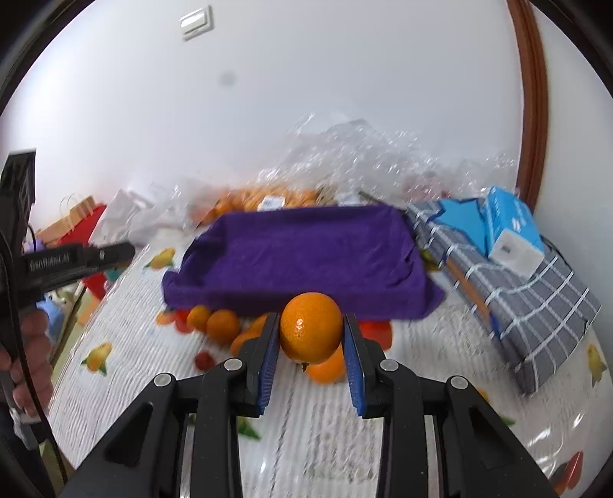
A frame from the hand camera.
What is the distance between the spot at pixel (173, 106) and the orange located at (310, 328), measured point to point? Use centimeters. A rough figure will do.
66 centimeters
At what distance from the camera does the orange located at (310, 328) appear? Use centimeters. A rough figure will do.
10 centimeters
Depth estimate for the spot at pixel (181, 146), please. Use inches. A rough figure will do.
20 inches
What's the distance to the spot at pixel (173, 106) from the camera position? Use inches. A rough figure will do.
18 inches
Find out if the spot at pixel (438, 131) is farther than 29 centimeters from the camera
yes
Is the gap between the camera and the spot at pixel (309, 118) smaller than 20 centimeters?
no
